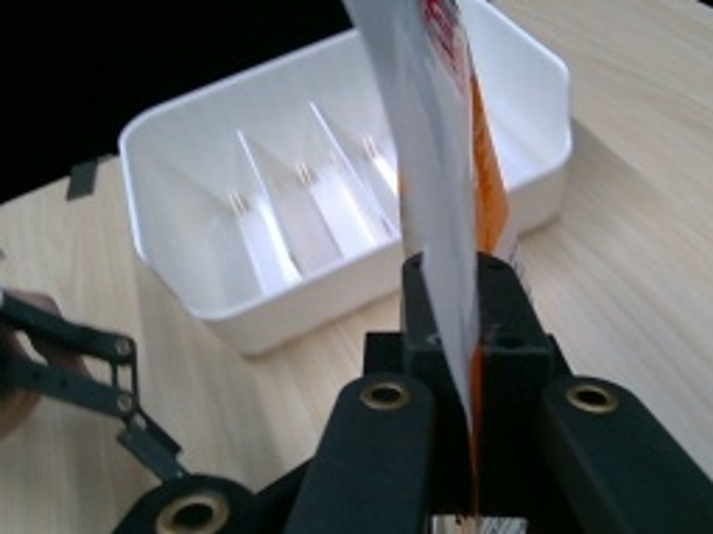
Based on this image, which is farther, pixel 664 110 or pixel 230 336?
pixel 664 110

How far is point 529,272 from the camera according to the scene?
33.9cm

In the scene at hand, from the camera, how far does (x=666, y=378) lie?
0.916ft

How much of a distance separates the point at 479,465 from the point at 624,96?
409 millimetres

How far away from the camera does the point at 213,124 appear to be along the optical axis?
0.382 metres

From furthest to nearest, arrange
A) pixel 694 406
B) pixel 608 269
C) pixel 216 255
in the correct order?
pixel 216 255 → pixel 608 269 → pixel 694 406

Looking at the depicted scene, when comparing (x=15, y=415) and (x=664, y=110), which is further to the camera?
(x=664, y=110)

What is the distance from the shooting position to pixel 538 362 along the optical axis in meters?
0.075

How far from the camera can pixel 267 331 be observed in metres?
0.326

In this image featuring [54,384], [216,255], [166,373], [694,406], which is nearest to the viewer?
[54,384]

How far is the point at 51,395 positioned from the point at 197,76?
861 mm

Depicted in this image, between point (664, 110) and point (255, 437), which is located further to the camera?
point (664, 110)

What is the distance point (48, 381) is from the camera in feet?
0.793

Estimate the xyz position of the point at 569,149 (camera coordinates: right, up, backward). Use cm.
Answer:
(11.4, 6.3, -31.7)

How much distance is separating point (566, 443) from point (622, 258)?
0.295m

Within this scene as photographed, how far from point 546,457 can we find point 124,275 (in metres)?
0.395

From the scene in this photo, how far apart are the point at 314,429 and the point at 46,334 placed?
0.436ft

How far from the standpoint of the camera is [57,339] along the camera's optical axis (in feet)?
0.795

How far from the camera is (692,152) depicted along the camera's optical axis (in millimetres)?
368

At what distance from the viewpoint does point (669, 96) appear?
40.8cm

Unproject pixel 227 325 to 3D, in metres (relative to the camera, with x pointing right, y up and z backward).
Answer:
(-0.064, -0.029, -0.311)

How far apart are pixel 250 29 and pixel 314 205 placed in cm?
67.7

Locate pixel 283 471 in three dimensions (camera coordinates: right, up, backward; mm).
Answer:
(-35, -99, -300)
